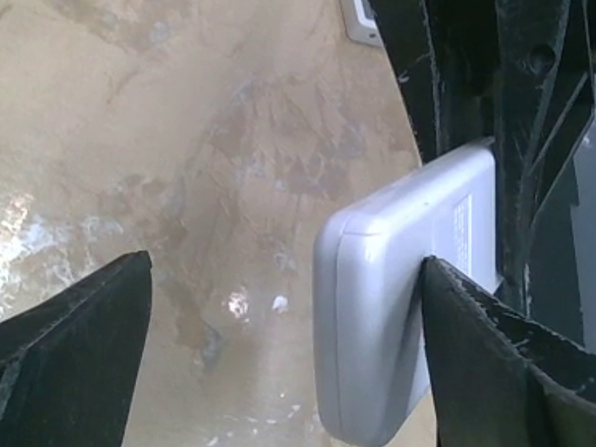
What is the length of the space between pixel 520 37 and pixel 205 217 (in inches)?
8.62

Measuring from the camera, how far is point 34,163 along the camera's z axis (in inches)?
12.84

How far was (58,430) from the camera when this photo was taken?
0.099 m

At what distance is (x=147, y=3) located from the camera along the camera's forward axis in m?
0.409

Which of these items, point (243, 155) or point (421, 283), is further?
point (243, 155)

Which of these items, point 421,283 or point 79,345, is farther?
point 421,283

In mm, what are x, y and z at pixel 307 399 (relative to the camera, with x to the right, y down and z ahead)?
(5, 92, 336)

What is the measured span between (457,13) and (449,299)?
128 mm

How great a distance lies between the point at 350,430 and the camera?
0.453ft

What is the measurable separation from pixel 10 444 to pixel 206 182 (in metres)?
0.289

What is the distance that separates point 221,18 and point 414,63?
26.4 cm

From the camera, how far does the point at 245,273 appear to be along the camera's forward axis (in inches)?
13.88

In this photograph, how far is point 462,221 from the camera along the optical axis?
17.5cm

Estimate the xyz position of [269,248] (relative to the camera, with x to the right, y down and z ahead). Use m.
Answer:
(-0.017, 0.014, 0.366)

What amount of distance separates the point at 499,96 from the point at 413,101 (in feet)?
0.096

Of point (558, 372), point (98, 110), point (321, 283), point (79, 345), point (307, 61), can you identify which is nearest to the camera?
point (558, 372)

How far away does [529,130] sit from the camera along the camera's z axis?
0.193 m

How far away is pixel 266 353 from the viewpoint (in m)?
0.337

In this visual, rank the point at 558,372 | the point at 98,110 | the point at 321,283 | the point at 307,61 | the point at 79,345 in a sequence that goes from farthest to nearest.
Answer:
the point at 307,61 > the point at 98,110 > the point at 321,283 > the point at 79,345 > the point at 558,372

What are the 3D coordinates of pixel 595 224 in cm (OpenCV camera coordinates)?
(24.2, 0.1, 49.8)

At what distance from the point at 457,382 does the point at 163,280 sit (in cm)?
23.6

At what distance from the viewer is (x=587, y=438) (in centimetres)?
6.3

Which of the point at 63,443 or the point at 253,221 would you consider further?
the point at 253,221
